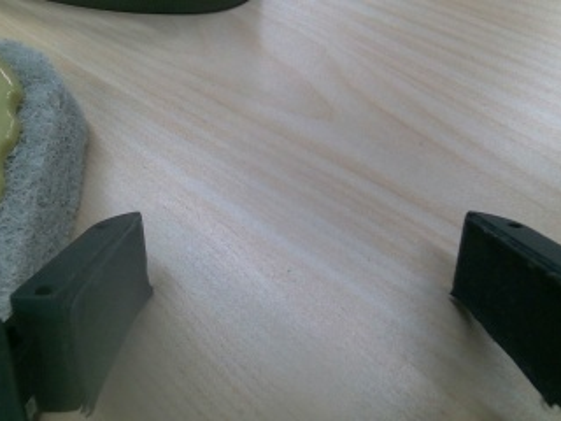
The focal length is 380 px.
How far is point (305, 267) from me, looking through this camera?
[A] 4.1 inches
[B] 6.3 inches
A
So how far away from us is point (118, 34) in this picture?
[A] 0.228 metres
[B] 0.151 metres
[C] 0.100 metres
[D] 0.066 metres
B
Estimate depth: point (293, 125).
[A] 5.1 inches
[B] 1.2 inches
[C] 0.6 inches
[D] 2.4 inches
A
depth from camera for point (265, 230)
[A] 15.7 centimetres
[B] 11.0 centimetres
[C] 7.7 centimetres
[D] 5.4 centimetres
B
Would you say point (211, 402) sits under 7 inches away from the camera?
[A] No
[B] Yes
B
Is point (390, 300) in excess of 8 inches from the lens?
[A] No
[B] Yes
A
